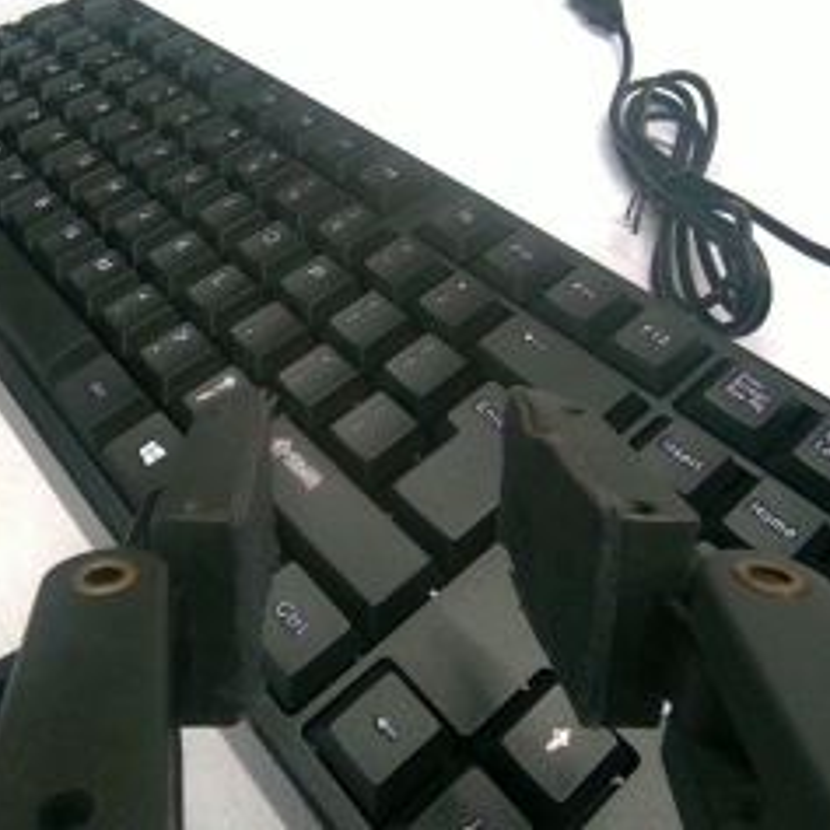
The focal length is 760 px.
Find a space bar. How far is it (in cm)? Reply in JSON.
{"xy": [50, 341], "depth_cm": 18.5}
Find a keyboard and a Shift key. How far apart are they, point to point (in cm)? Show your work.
Keyboard: at (183, 243), depth ~ 20.0 cm
Shift key: at (362, 558), depth ~ 13.9 cm
Gap across the image ~ 8.3 cm
Depth gap = 20.0 - 13.9 = 6.1 cm
Straight-line distance = sqrt(gap across the image**2 + depth gap**2) = sqrt(8.3**2 + 6.1**2) = 10.3 cm
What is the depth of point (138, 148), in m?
0.233
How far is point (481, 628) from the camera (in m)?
0.133
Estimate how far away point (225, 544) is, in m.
0.073
